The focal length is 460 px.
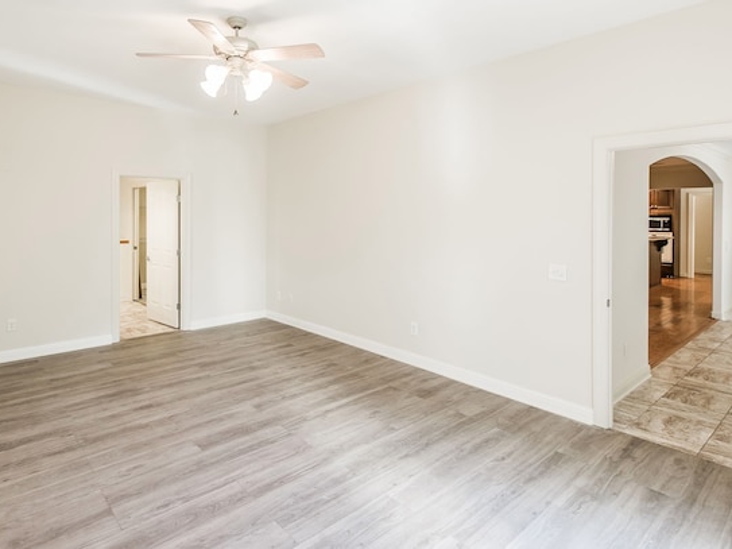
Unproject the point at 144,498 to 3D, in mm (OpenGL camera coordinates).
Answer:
(-1205, -1222, -2524)

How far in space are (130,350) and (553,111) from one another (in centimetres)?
508

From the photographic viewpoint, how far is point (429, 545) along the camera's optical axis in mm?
2125

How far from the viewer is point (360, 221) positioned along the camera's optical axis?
5.31 metres

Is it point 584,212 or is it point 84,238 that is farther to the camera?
point 84,238

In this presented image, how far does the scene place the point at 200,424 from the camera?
3441mm

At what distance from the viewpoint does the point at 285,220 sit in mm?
6583

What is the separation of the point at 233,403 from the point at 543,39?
3.73 meters

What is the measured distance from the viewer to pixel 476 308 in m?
4.13

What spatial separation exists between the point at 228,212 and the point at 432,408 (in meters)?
4.32

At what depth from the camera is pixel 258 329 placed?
20.8 feet

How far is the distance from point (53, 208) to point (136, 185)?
3.25 m

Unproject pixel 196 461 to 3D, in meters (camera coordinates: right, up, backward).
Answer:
(-1.07, -1.18, -2.91)

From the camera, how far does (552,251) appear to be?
3.54 meters

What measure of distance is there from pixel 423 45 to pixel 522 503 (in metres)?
3.22

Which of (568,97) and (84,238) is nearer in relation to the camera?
(568,97)

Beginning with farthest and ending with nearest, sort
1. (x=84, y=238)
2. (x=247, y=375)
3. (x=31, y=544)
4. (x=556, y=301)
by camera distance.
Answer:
(x=84, y=238) → (x=247, y=375) → (x=556, y=301) → (x=31, y=544)

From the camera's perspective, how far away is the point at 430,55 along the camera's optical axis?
12.3 ft

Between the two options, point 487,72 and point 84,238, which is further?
point 84,238

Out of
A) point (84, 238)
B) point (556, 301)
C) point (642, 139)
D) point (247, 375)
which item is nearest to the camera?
point (642, 139)

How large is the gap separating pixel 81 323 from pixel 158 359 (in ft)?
3.90

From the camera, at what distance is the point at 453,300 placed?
14.2ft

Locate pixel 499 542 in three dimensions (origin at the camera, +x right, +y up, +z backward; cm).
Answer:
(63, -127, -214)
